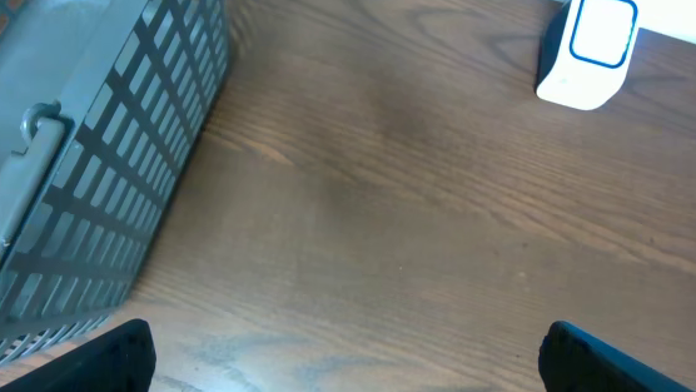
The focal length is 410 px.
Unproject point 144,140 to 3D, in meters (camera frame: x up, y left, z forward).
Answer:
(0.041, 0.150, 0.297)

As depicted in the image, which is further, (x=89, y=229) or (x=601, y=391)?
(x=89, y=229)

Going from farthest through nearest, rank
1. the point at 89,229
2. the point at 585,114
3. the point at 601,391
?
the point at 585,114 > the point at 89,229 > the point at 601,391

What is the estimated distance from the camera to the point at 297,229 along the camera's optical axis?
0.460 metres

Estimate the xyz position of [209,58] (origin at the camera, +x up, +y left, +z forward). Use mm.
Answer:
(130, 131, 382)

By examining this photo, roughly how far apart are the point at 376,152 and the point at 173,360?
318 millimetres

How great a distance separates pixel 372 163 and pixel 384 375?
23.7cm

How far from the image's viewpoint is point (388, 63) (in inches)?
20.85

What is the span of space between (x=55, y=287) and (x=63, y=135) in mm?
122

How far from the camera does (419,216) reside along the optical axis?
480 mm

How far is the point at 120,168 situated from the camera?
0.276 m

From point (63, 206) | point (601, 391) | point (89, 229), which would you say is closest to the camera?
point (601, 391)

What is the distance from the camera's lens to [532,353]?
1.483 feet

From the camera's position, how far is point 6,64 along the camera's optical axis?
1.498 ft

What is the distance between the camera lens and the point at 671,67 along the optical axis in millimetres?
581

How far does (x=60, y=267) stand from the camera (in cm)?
24.2

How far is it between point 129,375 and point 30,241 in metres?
0.161

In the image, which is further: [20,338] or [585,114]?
[585,114]

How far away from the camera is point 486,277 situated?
1.540 feet

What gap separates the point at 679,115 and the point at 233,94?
600 millimetres

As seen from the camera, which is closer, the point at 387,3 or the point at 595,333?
the point at 595,333

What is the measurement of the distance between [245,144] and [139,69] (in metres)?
0.225

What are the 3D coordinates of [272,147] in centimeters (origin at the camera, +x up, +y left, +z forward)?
(5.8, 9.0, 48.2)
